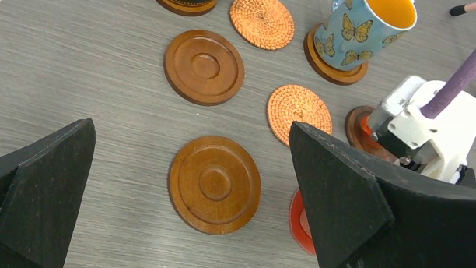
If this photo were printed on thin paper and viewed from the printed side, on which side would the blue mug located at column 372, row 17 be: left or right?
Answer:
right
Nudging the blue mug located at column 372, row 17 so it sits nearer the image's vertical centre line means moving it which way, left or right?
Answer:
left
